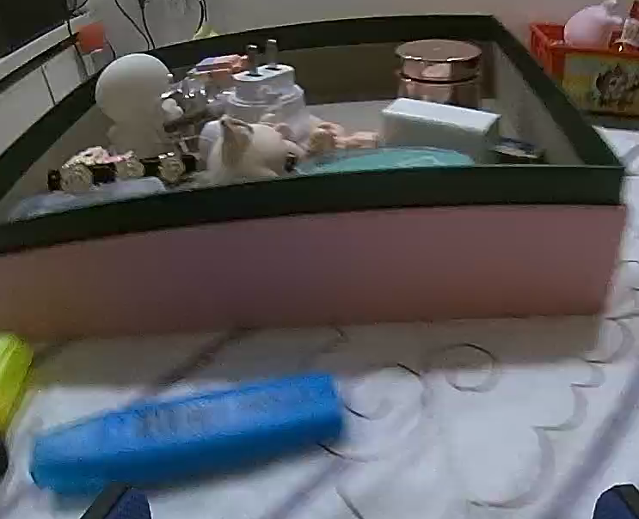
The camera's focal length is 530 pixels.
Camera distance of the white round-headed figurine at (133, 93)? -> Roughly 0.278 meters
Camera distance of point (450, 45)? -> Roughly 0.266 meters
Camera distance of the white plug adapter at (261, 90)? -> Roughly 0.241 meters
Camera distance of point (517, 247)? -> Roughly 0.161 meters
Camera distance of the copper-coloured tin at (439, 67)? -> Roughly 0.250 meters
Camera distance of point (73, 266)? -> Roughly 0.181 meters
